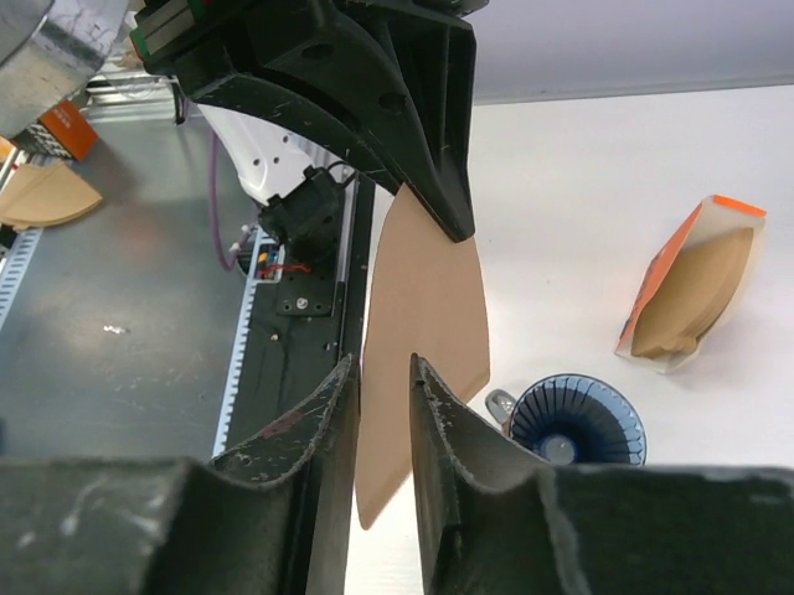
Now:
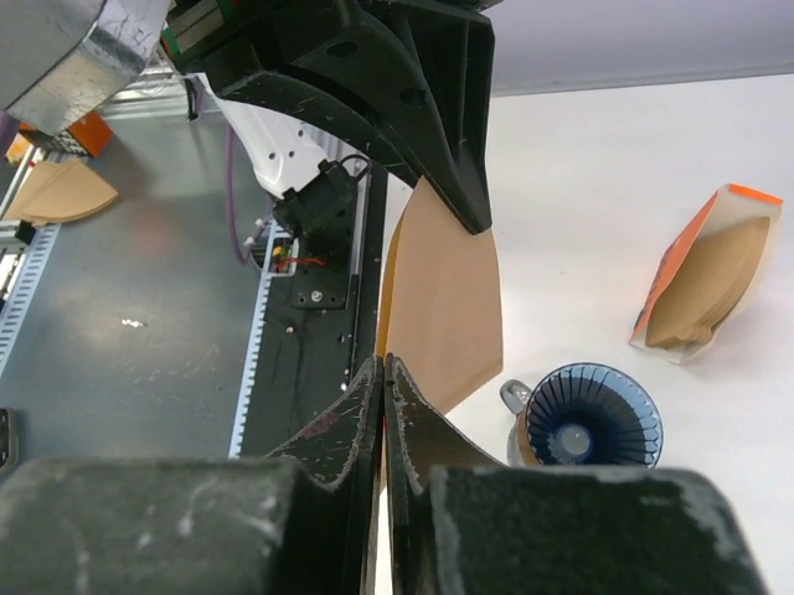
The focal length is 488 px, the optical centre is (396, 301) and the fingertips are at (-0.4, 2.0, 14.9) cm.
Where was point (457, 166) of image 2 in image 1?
[439, 173]
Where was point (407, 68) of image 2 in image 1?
[386, 72]
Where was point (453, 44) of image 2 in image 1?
[434, 49]
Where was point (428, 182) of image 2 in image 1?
[410, 189]
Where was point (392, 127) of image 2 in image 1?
[372, 132]
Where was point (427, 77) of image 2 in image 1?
[407, 82]
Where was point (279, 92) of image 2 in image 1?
[254, 96]
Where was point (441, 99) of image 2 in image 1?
[422, 105]
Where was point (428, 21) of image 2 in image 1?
[408, 25]
